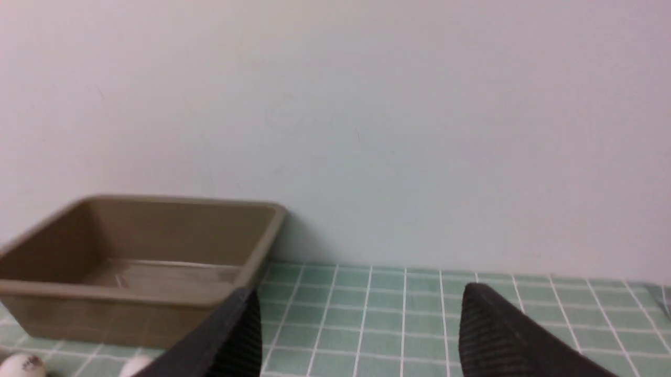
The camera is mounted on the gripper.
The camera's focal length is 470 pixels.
what depth is the spot at (130, 219) at
No need to be exact.
Answer: 26 in
what depth is the spot at (517, 353) at
No need to be exact.
Answer: 3 in
what depth is the spot at (638, 144) at
No need to be exact.
Answer: 22 in
what depth is the spot at (304, 64) at
No need to be exact.
Answer: 22 in
